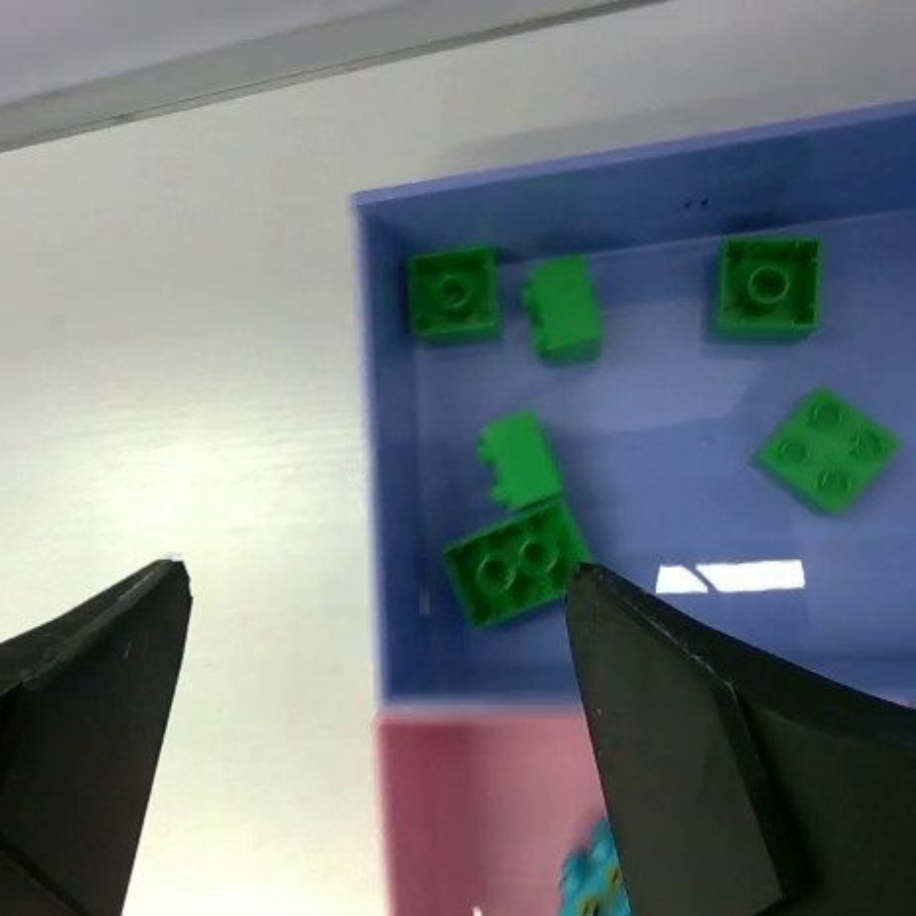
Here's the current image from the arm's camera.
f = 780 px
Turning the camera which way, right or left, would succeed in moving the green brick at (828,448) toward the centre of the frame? right
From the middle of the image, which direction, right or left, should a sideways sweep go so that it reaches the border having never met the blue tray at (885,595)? left
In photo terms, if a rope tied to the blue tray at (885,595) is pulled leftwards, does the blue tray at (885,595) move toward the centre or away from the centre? toward the centre
